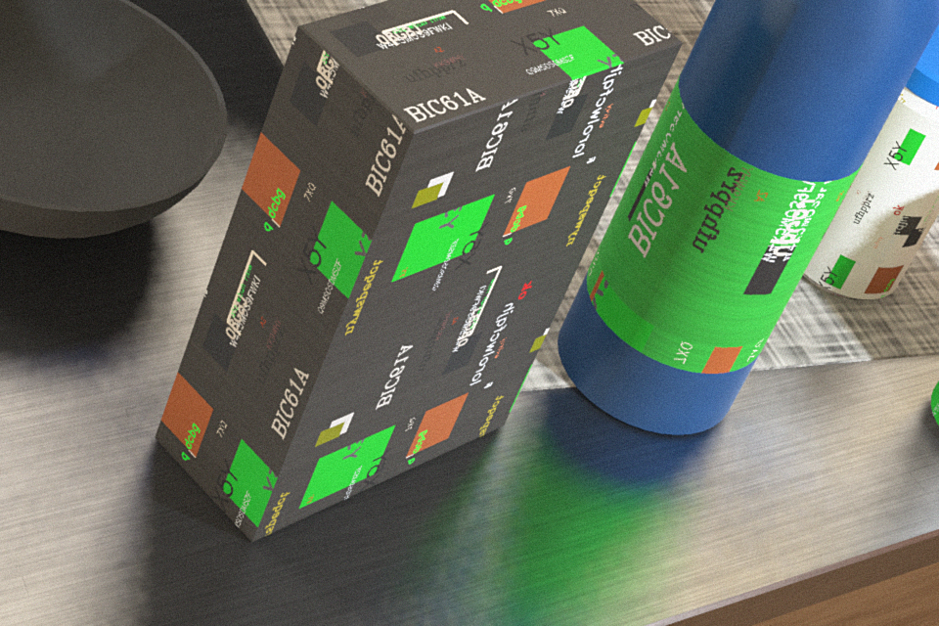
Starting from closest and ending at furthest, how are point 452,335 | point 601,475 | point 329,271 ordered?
point 329,271
point 452,335
point 601,475

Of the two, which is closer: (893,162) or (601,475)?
(601,475)

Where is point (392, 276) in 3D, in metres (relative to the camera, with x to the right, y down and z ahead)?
(-0.029, -0.014, 0.984)

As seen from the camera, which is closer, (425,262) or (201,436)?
(425,262)

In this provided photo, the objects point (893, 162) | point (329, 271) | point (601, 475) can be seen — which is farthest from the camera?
point (893, 162)

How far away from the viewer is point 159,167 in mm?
1191

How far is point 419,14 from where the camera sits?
977 millimetres

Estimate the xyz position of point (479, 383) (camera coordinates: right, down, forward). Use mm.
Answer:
(4, 30, 1109)

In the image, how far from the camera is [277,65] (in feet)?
4.29

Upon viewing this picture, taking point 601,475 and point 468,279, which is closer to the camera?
point 468,279

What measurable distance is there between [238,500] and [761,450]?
0.28 m

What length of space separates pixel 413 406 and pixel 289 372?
85 millimetres

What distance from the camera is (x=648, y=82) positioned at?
1.03m

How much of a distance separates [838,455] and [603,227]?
16.8 centimetres

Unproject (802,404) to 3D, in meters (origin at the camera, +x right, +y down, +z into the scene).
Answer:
(0.159, 0.044, 1.241)

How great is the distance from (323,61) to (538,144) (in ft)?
0.32

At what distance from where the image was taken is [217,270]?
102.1 centimetres

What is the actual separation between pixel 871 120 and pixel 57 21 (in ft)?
1.29

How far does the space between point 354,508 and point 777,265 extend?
0.696ft

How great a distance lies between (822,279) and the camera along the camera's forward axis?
51.27 inches

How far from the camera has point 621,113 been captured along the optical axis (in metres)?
1.03

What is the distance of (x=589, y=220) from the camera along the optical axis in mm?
1075

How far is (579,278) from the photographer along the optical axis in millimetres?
1255
